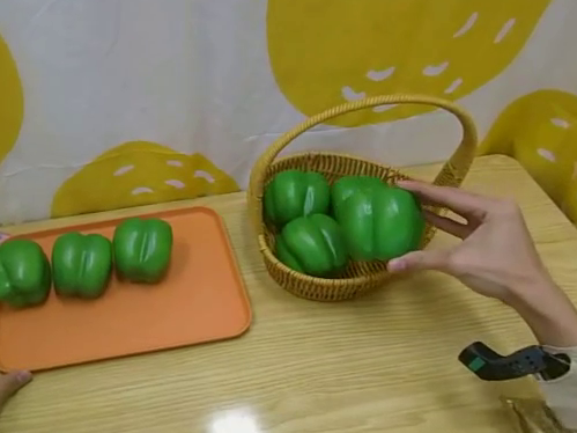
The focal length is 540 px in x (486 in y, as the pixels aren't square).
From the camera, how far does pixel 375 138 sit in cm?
73.7

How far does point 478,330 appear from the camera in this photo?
2.127 ft

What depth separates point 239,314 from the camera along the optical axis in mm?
628

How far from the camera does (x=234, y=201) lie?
2.521 feet

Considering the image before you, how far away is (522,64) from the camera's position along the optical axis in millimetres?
803

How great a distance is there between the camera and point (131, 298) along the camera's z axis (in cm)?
62.9

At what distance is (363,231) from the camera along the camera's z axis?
0.56 metres

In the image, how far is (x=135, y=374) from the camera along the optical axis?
0.56m

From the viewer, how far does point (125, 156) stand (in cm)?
66.8

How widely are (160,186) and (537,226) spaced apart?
488 millimetres

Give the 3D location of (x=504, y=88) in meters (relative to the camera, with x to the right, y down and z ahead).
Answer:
(0.289, -0.196, 0.843)

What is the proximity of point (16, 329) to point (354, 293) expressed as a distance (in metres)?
0.40

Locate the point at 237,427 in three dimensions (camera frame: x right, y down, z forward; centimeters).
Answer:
(-5.1, 23.9, 54.3)

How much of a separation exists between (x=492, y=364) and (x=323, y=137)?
34.2cm

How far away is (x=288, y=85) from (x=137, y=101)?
0.18 metres

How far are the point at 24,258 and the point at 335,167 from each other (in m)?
0.42

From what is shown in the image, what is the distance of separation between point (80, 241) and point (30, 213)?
0.480 feet

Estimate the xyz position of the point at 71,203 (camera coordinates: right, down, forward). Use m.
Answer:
(-0.297, -0.021, 0.698)
